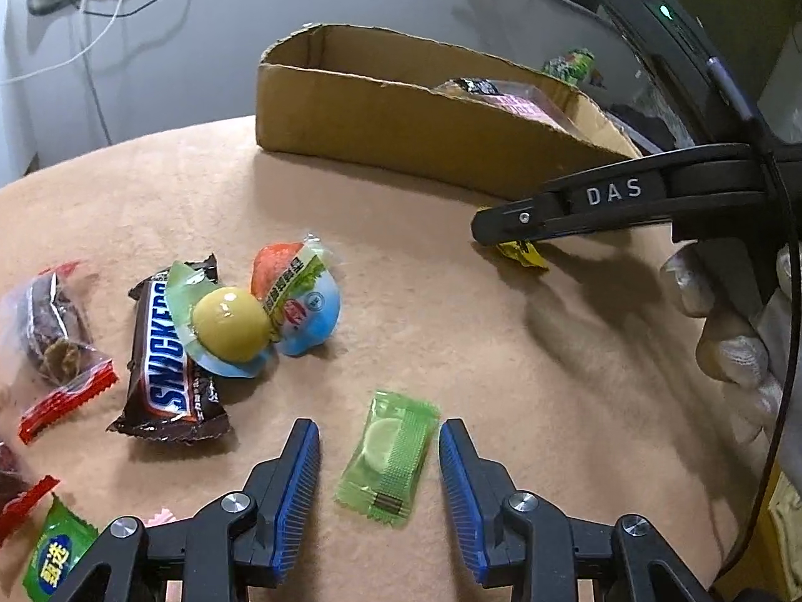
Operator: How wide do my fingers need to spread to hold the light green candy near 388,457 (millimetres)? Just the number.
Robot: 23
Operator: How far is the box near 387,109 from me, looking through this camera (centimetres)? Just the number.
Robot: 19.0
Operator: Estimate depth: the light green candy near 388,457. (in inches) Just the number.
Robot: 4.8
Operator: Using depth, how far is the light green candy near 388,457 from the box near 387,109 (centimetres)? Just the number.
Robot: 17.9
